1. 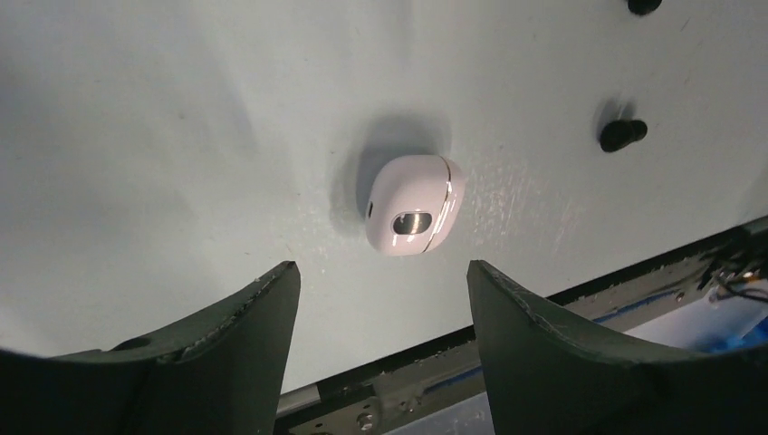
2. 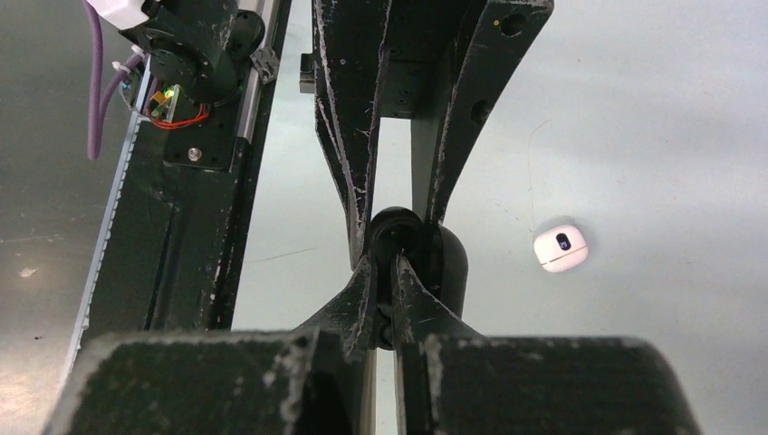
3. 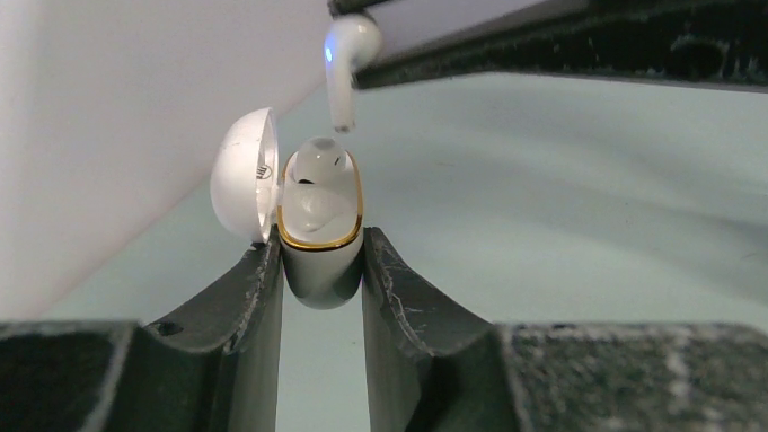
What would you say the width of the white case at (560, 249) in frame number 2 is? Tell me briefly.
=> About 5 centimetres across.
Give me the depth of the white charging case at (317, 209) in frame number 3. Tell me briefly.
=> Looks like 13 centimetres.
